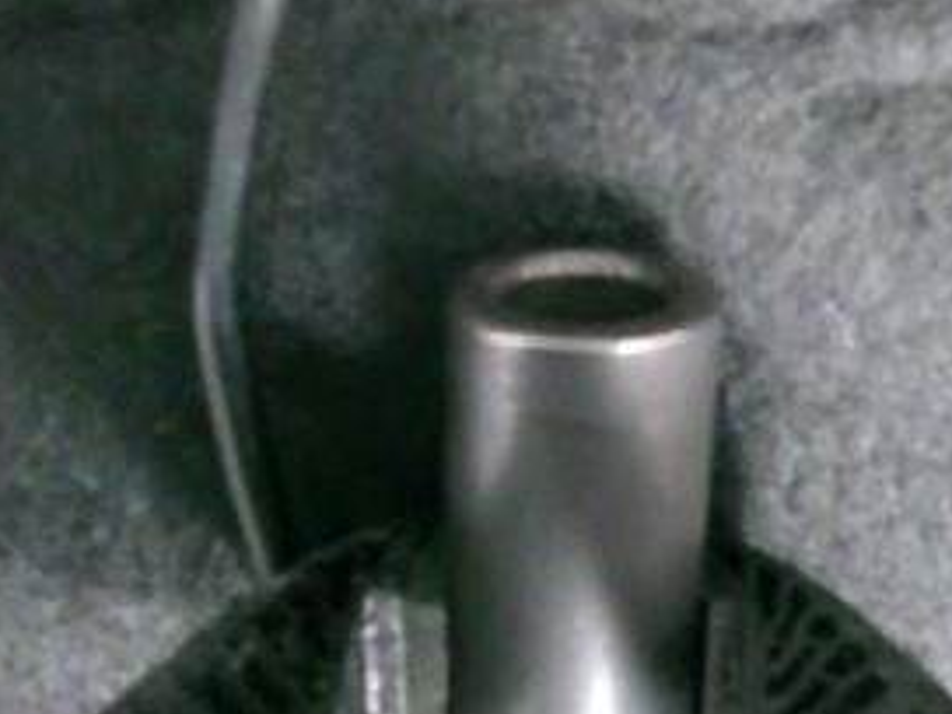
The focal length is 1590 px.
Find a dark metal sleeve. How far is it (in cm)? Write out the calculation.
Location: (579, 519)
Opposite edges: (447, 523), (710, 526)
Size in the image = √((710 − 447)² + (526 − 523)²) = 263 px
Real size ≈ 2.1 cm
Depth = focal length × real size ÷ size in the image = 1590 × 2.1 ÷ 263 = 12.7 cm
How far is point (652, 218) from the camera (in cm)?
14.5
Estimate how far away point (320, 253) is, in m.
0.147
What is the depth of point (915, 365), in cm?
14.9
